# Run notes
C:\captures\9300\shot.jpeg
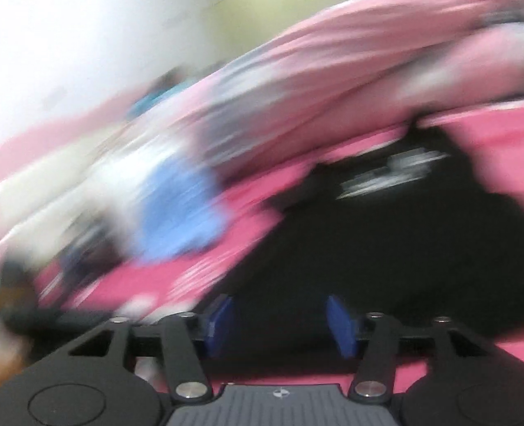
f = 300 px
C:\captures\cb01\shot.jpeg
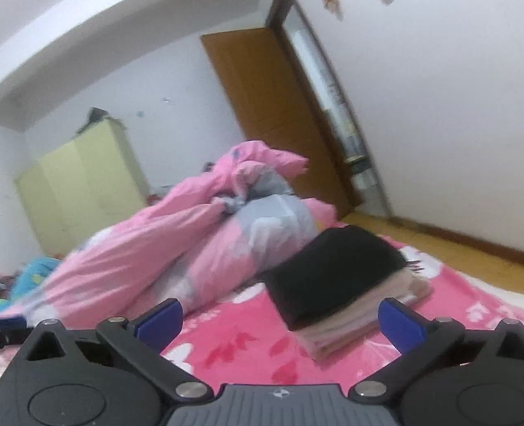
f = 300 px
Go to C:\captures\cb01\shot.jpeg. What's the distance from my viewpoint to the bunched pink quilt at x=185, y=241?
88.2 centimeters

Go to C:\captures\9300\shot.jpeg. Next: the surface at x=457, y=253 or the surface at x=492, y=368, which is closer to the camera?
the surface at x=492, y=368

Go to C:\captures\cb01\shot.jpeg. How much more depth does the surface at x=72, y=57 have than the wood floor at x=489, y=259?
114.8 centimeters

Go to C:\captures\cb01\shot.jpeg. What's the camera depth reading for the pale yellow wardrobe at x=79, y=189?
215.7 centimeters

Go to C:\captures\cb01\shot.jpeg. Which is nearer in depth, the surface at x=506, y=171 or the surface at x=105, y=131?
the surface at x=506, y=171

